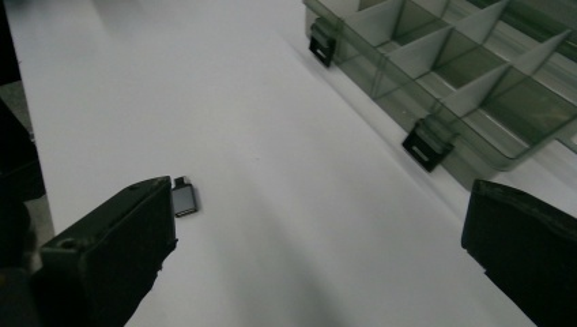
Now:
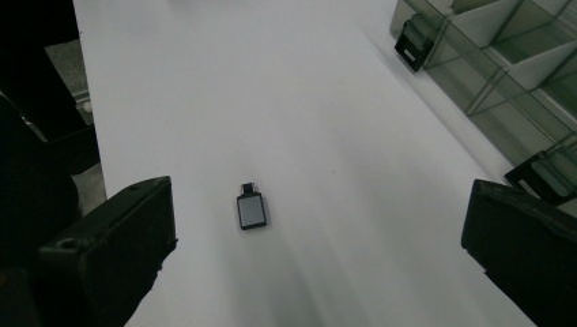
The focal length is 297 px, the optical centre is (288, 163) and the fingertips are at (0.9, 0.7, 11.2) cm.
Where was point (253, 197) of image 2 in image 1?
[184, 187]
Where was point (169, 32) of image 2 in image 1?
[106, 51]
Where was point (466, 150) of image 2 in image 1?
[373, 129]
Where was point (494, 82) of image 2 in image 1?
[381, 68]
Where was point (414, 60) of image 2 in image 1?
[325, 57]
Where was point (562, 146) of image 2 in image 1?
[433, 112]
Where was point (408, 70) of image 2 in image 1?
[322, 66]
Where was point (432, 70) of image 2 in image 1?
[342, 64]
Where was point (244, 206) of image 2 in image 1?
[176, 196]
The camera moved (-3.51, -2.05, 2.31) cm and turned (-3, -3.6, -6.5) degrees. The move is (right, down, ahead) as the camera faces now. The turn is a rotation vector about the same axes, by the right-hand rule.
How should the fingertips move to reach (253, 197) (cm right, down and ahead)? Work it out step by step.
Match in image 1: (184, 187)
Lens distortion: small
With the camera's turn undone = (184, 187) rotated by (3, 3.6, 6.5) degrees = (204, 160)
Parallax in x = 204 − 253 = -49 px
Pixels from centre = 204 − 288 = -84 px
Depth = (focal length × move right − pixels from centre × move ahead) / parallax = (297 × (-3.51) − (-84) × 2.31) / (-49) = (-1042.47 − (-194.04)) / (-49) = -848.43 / (-49) = 17.3 cm
Right of the camera = (x − centre x) × depth / focal length = (253 − 288) × 17.3 / 297 = -2.0 cm
Down from the camera = (y − centre y) × depth / focal length = (197 − 163) × 17.3 / 297 = 2.0 cm
Offset = (right, down, depth) − fingertips = (-2.0, 2.0, 17.3) − (0.9, 0.7, 11.2) = (-2.9, 1.3, 6.1) cm
Between the fingers? no
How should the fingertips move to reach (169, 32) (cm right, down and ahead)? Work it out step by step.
Match in image 1: (106, 51)
Lens distortion: small
With the camera's turn undone = (106, 51) rotated by (3, 3.6, 6.5) degrees = (141, 18)
Parallax in x = 141 − 169 = -28 px
Pixels from centre = 141 − 288 = -147 px
Depth = (focal length × move right − pixels from centre × move ahead) / parallax = (297 × (-3.51) − (-147) × 2.31) / (-28) = (-1042.47 − (-339.57)) / (-28) = -702.9 / (-28) = 25.1 cm
Right of the camera = (x − centre x) × depth / focal length = (169 − 288) × 25.1 / 297 = -10.1 cm
Down from the camera = (y − centre y) × depth / focal length = (32 − 163) × 25.1 / 297 = -11.1 cm
Offset = (right, down, depth) − fingertips = (-10.1, -11.1, 25.1) − (0.9, 0.7, 11.2) = (-11.0, -11.8, 13.9) cm
Between the fingers? no
